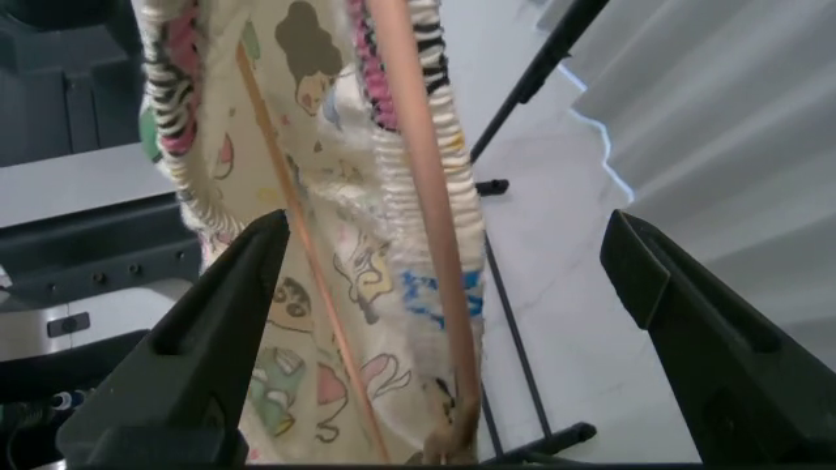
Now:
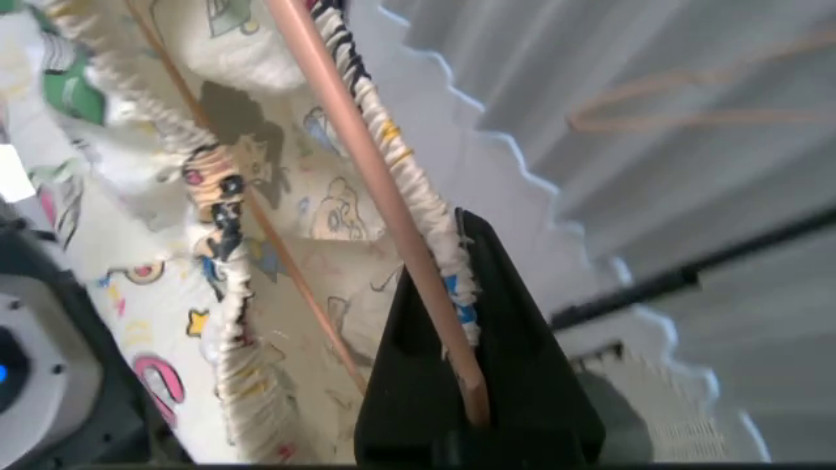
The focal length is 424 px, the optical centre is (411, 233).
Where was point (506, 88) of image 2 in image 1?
[669, 186]
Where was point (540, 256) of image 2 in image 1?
[644, 375]
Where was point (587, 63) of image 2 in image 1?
[782, 194]
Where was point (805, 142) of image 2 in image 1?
out of view
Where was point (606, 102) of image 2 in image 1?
[791, 244]
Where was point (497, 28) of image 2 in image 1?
[683, 123]
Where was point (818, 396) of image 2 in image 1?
out of view
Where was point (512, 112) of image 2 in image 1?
[662, 210]
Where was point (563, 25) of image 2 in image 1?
[768, 146]
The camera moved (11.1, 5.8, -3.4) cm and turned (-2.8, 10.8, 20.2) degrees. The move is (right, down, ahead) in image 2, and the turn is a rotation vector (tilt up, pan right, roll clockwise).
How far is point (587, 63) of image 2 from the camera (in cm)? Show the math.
In image 1: (782, 194)
Lens distortion: too large to triangulate
Depth: about 112.5 cm
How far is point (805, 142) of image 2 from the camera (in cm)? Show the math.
In image 1: out of view, so can't triangulate
Depth: about 82.5 cm
